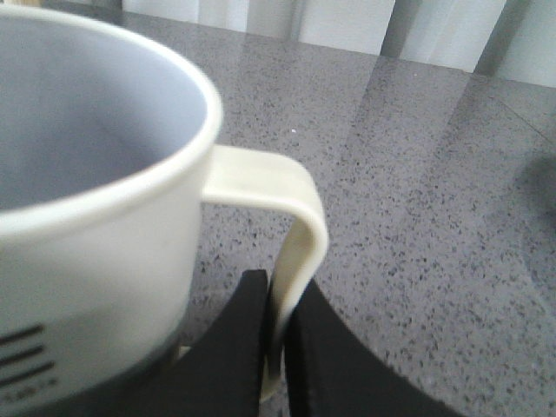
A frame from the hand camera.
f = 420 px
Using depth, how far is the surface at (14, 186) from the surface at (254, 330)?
7 cm.
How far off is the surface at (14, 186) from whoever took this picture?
11 cm.
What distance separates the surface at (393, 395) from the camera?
7 cm.
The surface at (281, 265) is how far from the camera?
10 cm.
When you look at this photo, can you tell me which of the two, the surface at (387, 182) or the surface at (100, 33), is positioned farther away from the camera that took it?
The surface at (387, 182).
